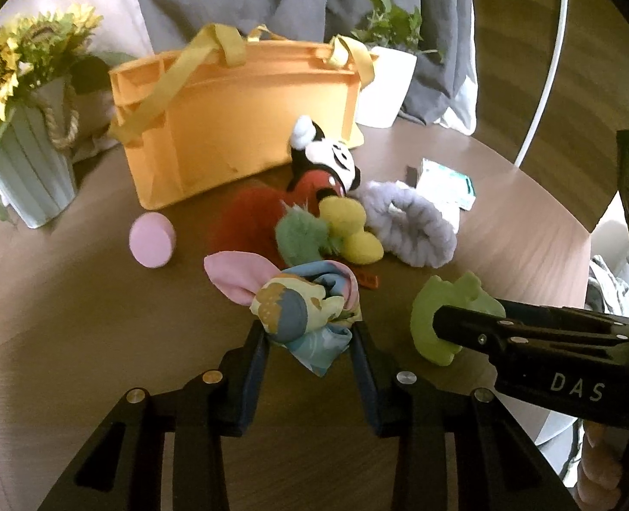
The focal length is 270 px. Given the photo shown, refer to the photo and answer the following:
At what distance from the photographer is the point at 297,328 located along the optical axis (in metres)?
0.101

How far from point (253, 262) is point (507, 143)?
0.651m

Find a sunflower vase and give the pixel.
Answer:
[32, 162]

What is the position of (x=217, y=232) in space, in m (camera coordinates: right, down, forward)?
(-0.058, -0.014, 0.151)

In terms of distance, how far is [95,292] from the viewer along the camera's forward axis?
0.500 feet

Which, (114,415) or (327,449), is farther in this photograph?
(327,449)

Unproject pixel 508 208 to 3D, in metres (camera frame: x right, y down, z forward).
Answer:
(0.284, -0.069, 0.306)

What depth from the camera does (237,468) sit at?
0.098m

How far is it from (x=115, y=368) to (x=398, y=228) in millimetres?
222

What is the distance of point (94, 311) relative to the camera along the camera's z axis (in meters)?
0.142

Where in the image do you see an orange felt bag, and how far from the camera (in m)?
[235, 119], 0.210 m

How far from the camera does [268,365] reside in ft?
0.461

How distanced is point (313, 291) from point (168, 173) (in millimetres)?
176

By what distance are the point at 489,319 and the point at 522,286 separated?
0.171 metres

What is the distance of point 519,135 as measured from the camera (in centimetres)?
42.2

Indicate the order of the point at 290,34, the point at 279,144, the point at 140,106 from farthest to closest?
the point at 290,34
the point at 279,144
the point at 140,106

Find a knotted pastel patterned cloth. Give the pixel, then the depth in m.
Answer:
[299,308], 0.102 m

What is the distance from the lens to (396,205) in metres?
0.182

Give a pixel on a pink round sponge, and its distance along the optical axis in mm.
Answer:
(153, 239), 160 mm

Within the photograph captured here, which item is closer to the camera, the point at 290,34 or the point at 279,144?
the point at 279,144

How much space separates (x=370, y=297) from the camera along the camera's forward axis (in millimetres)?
180
